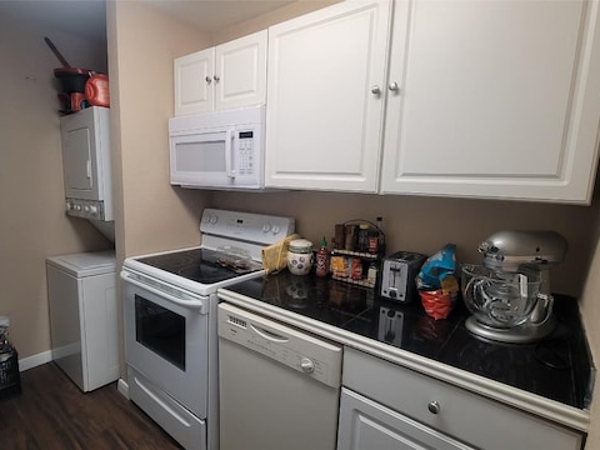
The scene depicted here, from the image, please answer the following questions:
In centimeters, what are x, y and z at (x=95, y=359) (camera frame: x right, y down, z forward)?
(-130, 85, 207)

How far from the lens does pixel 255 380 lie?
1.38 meters

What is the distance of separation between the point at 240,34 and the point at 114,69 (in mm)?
771

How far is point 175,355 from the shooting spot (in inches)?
65.1

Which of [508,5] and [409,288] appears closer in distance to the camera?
[508,5]

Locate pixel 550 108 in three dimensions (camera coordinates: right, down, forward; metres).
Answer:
(0.72, -0.34, 1.04)

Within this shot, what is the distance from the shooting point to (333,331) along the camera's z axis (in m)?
1.17

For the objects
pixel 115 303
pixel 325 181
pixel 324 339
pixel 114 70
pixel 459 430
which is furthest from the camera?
pixel 115 303

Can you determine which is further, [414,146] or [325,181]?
[325,181]

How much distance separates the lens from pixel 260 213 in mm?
2163

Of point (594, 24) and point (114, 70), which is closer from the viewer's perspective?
point (594, 24)

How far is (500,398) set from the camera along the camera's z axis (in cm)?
89

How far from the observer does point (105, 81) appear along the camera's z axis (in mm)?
2029

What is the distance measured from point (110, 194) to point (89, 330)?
852 millimetres

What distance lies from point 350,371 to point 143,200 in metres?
1.50

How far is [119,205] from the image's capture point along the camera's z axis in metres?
1.90

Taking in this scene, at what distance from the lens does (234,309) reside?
1430 mm

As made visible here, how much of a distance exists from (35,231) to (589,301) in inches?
117

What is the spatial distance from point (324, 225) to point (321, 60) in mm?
840

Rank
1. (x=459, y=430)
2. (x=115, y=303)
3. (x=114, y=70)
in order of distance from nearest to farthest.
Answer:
(x=459, y=430) < (x=114, y=70) < (x=115, y=303)

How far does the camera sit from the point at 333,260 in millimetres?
1742

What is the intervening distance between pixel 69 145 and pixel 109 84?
0.66 meters

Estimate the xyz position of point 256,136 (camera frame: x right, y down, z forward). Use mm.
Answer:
(-214, -426, 1644)
